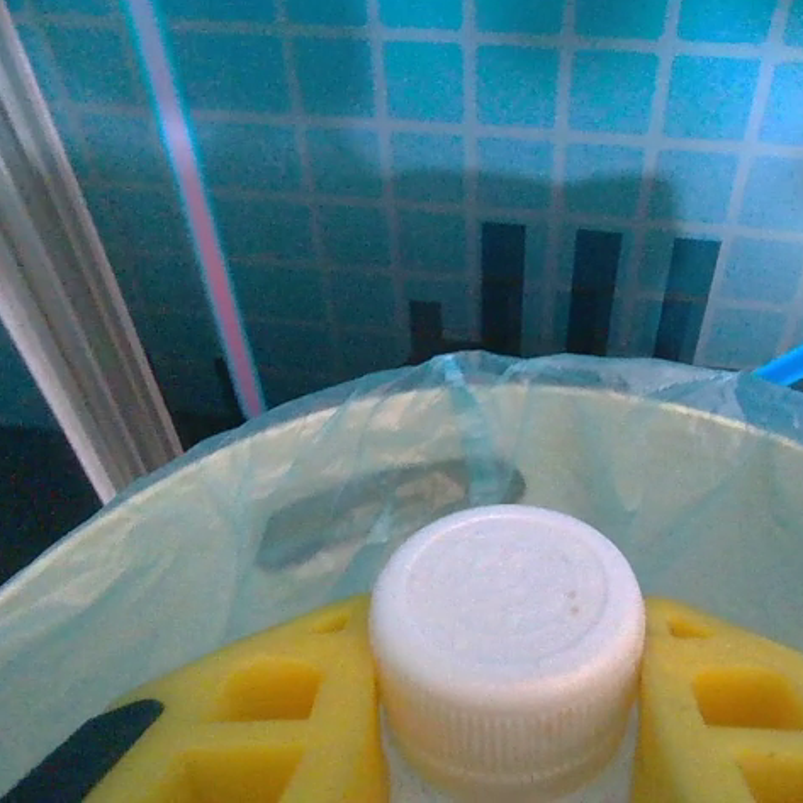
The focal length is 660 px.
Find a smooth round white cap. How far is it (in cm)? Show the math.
Pixel: (508, 615)
Endpoints: (374, 653), (640, 653)
Apparent size = 640 - 374 = 266 px
True size ≈ 2.8 cm
Depth = focal length × true size / apparent size = 660 × 2.8 / 266 = 6.9 cm
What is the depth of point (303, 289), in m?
0.337
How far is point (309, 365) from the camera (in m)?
0.368
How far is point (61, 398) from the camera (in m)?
0.355
